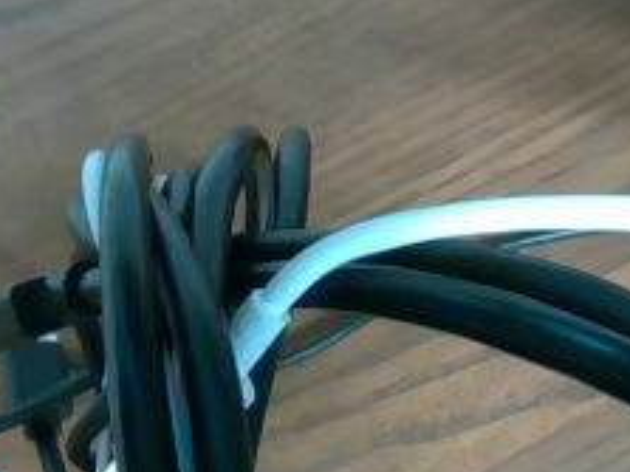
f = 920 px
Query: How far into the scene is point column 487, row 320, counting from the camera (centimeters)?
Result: Estimated at 9.6 centimeters.
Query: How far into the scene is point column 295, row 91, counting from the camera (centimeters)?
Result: Estimated at 32.5 centimeters.
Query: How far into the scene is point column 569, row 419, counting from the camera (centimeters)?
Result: Estimated at 28.1 centimeters.
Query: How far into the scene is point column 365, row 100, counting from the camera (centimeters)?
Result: Estimated at 32.4 centimeters.
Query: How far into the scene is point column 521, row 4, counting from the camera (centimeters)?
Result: Estimated at 33.7 centimeters.
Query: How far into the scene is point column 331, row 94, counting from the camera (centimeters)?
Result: Estimated at 32.5 centimeters.
